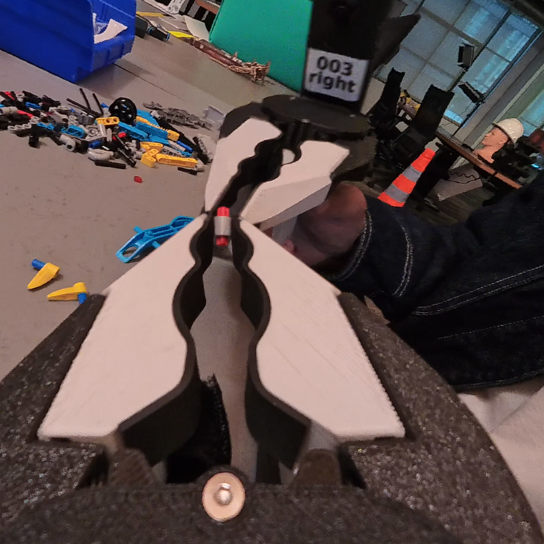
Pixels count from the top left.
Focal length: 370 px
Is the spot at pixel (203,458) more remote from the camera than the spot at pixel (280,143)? No
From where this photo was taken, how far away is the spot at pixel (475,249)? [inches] About 15.6 in
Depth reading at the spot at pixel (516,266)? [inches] About 12.8 in
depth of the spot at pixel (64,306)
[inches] About 8.3 in
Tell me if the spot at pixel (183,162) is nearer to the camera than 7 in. No
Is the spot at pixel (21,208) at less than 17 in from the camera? Yes
